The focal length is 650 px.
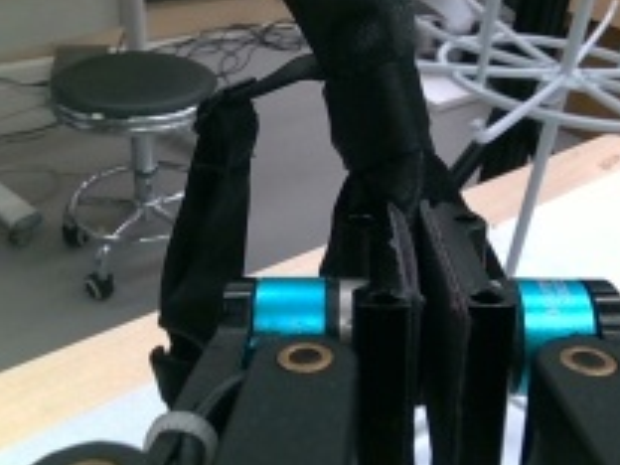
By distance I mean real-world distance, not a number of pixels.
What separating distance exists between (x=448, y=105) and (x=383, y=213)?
2300 mm

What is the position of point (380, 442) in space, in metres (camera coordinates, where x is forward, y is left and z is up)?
(0.085, -0.009, -0.028)

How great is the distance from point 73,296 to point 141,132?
1.403 ft

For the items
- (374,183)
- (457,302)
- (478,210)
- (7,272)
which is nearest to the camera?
(457,302)

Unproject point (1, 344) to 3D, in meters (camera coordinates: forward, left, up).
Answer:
(1.275, 0.591, -0.215)

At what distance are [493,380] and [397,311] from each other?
0.015m

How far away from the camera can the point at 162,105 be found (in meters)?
1.182

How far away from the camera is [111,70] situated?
1.298m

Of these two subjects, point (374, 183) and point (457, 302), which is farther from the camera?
point (374, 183)

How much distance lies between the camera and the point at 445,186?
13.0 centimetres

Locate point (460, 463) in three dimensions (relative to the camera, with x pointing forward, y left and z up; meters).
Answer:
(0.085, -0.020, -0.031)

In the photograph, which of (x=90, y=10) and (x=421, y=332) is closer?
(x=421, y=332)

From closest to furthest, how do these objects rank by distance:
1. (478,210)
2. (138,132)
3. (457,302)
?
(457,302) → (478,210) → (138,132)

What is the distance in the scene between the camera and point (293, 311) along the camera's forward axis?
0.086 metres

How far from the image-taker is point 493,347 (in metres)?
0.081

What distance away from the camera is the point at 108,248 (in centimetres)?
138.3

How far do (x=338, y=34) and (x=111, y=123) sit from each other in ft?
3.661

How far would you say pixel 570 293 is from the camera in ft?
0.274

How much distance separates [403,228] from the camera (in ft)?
0.360

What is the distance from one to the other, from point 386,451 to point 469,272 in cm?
2.6

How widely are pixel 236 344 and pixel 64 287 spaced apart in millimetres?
1427

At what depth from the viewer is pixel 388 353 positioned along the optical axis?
8.3cm
